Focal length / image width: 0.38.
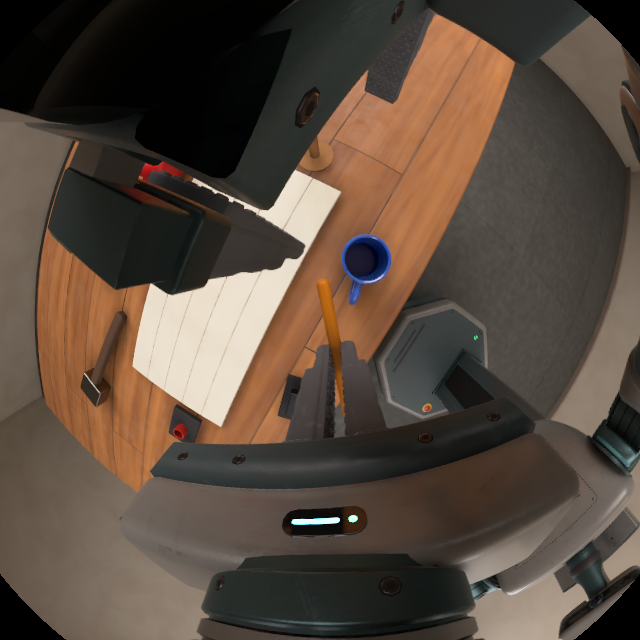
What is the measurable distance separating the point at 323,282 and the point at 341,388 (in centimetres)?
9.1

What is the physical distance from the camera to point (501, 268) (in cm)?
112.5

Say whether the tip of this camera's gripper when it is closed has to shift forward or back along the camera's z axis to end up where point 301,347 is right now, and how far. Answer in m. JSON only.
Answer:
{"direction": "forward", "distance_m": 0.210}

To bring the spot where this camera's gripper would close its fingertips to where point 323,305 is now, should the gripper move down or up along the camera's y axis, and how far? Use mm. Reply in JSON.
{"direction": "up", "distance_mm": 41}

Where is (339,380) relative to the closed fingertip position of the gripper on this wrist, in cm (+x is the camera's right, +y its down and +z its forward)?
(0.2, 2.1, -0.2)

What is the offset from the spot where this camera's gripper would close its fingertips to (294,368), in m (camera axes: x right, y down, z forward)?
(-0.059, 0.055, 0.219)

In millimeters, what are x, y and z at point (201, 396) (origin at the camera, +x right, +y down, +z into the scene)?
(-238, 154, 440)

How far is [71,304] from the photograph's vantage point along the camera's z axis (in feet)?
1.410

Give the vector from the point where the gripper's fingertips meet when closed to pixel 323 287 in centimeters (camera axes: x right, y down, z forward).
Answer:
(-1.2, -5.5, -2.2)

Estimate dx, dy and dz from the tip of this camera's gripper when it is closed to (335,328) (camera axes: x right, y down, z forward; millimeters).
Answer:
(-3, -24, -13)

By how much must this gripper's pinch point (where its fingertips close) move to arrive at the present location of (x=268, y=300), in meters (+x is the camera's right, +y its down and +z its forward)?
(-0.097, -0.062, 0.183)

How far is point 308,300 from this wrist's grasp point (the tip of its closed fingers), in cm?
20.3

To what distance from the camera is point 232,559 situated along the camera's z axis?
1.29 inches

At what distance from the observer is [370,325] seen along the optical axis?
400mm

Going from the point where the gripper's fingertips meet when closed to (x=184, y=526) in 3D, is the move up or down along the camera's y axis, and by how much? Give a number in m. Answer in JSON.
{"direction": "down", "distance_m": 0.022}

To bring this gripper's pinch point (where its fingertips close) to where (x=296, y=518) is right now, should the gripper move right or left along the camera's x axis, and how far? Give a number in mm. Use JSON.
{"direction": "left", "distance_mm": 20}

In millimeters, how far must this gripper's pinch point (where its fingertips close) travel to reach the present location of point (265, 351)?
243

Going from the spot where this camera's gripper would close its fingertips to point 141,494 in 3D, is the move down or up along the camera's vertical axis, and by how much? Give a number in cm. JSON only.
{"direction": "down", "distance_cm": 2.4}
